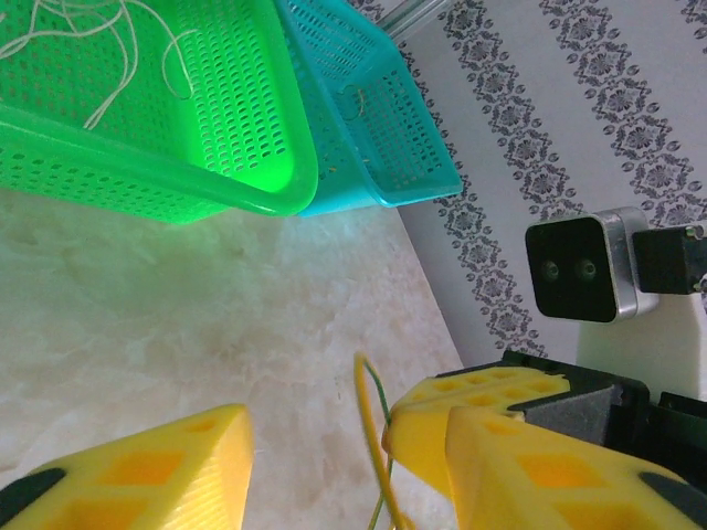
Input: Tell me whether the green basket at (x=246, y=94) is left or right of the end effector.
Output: My answer: left.
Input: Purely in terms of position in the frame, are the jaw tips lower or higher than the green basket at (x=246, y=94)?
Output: The jaw tips are lower in the frame.
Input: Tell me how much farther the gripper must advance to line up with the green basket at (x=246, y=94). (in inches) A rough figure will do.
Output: 11 in or so.
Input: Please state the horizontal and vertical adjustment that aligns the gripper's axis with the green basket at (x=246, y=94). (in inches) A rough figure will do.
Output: Go 3 in left and 2 in up.
